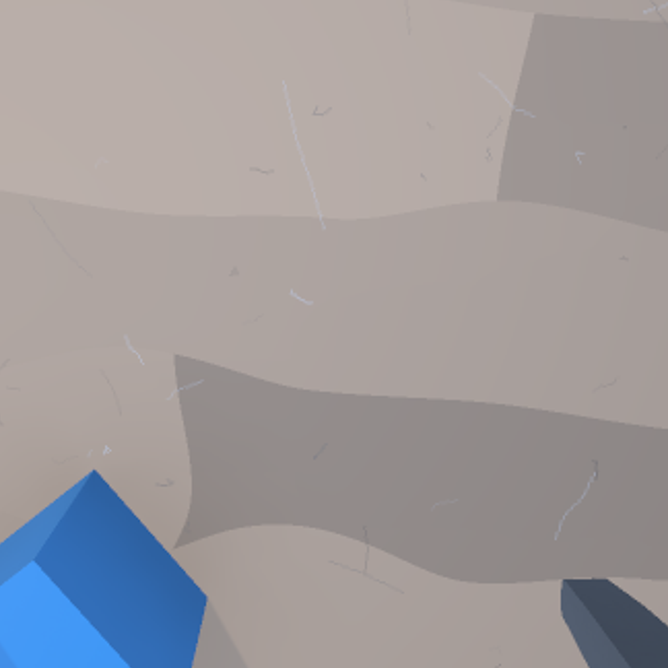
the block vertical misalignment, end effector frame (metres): down 0.020
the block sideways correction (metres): left 0.030
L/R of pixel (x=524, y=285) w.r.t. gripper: right
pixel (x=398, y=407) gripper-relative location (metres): right 0.035, up 0.011 and forward 0.055
